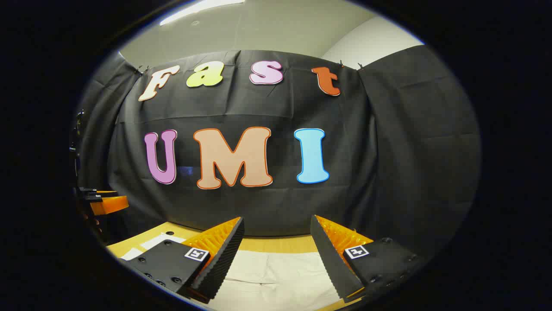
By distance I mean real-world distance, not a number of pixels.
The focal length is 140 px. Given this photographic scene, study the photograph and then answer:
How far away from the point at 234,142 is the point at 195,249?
556 mm

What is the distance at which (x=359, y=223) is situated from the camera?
0.631 metres

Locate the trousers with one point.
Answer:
[276, 270]

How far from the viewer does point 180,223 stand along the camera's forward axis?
59.0 centimetres

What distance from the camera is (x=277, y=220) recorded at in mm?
603

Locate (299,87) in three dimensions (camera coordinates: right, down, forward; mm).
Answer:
(129, -449, 654)

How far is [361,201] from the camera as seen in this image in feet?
2.109

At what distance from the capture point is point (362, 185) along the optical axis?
639 millimetres

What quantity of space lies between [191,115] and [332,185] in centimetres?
79.3

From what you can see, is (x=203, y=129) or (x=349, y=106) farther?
(x=349, y=106)

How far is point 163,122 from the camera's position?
0.523 m

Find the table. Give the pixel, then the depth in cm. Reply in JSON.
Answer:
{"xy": [276, 244], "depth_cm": 55.4}

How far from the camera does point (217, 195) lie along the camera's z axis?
0.573 meters

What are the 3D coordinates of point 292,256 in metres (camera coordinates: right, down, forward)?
(0.067, 0.468, 0.447)

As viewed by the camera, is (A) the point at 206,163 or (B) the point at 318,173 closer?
(A) the point at 206,163

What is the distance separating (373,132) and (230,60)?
3.382ft

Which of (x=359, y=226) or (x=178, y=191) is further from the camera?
(x=359, y=226)

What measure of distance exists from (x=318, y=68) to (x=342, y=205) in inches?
37.78

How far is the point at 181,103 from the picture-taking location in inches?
21.73
